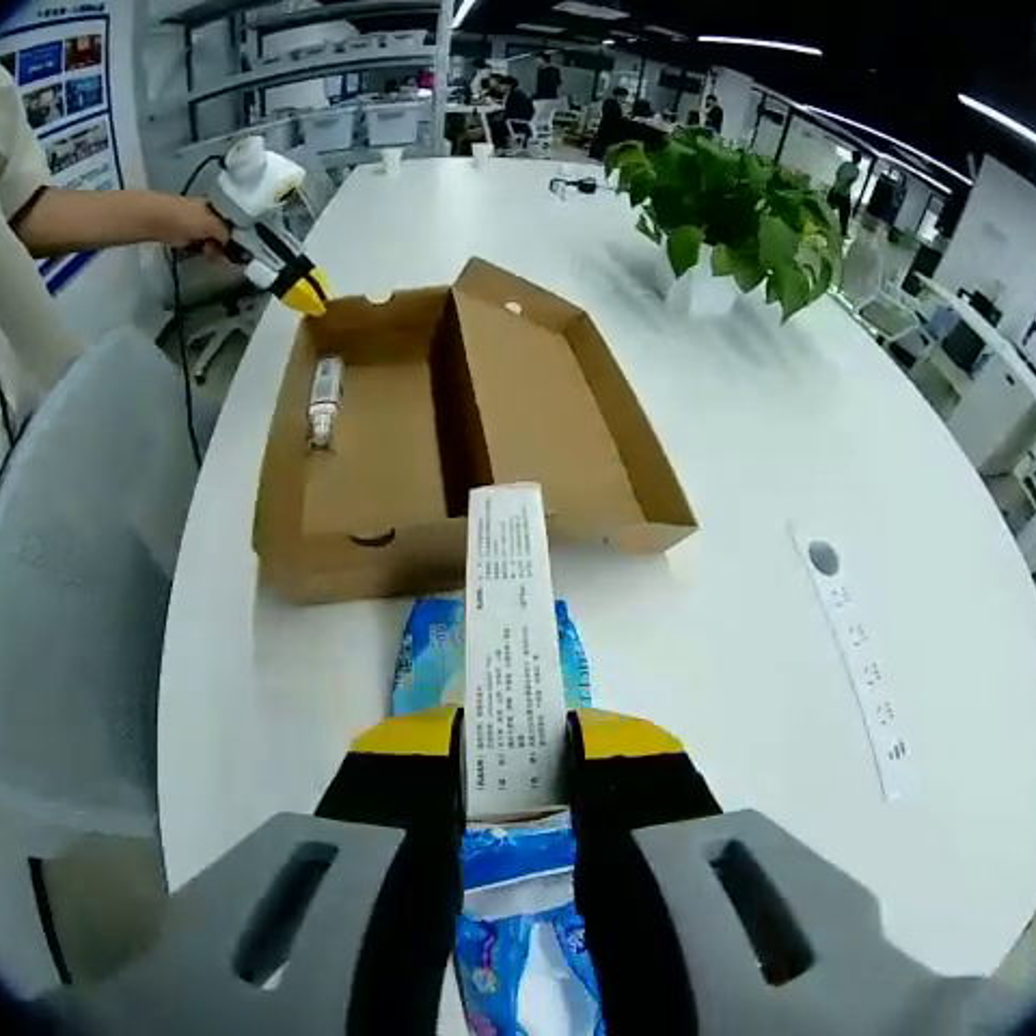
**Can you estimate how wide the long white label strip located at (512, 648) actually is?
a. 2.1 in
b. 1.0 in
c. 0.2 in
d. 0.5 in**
b

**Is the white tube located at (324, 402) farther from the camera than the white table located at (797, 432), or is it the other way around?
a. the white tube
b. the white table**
b

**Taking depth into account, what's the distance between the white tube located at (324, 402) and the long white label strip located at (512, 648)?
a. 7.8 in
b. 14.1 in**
b

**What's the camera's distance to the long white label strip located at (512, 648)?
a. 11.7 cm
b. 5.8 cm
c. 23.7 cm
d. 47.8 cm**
a

